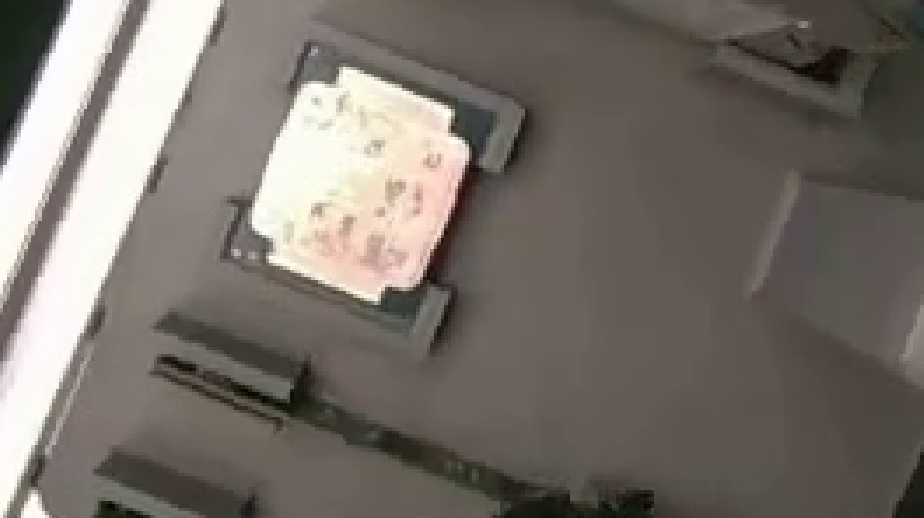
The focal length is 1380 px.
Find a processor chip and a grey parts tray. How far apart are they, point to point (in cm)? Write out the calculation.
Processor chip: at (355, 197), depth ≈ 32.0 cm
Grey parts tray: at (596, 351), depth ≈ 33.5 cm
Offset across the image ≈ 6.9 cm
Depth offset = 33.5 - 32.0 = 1.5 cm
Distance = sqrt(offset across the image^2 + depth offset^2) = sqrt(6.9^2 + 1.5^2) = 7.1 cm
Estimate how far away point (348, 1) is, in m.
0.333
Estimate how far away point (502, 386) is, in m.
0.335
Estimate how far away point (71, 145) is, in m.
0.340
